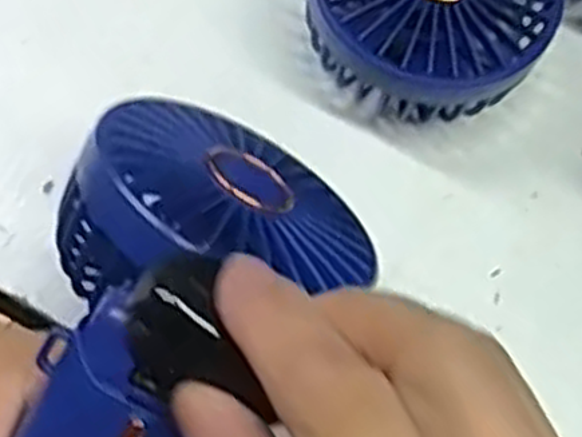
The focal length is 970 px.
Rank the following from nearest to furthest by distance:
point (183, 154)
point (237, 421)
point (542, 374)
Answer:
1. point (237, 421)
2. point (183, 154)
3. point (542, 374)

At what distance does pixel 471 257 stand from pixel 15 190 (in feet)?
0.541

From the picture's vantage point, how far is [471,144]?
361 mm

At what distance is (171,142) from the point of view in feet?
0.859

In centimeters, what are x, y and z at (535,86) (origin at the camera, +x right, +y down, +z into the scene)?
(9.3, -5.0, 37.0)

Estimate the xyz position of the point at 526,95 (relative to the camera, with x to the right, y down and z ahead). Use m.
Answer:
(0.089, -0.046, 0.368)

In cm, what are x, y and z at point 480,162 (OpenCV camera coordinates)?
(7.0, -2.1, 35.9)

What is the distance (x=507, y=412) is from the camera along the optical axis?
186 millimetres

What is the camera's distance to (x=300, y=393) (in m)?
0.173

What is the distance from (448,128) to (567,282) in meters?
0.069

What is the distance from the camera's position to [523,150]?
36.3 centimetres

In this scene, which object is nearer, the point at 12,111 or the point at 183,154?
the point at 183,154

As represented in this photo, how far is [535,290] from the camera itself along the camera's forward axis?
0.347 metres

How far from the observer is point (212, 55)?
0.363 metres

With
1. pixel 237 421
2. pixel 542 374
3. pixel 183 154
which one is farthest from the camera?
pixel 542 374

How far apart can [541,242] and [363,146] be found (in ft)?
0.236

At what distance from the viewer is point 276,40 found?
1.211 feet

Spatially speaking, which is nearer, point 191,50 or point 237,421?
point 237,421

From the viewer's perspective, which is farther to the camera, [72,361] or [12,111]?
[12,111]

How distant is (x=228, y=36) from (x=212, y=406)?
0.203m

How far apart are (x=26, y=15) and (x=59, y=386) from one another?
0.648ft

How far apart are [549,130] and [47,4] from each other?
0.647 feet

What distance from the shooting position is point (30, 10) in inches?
14.42
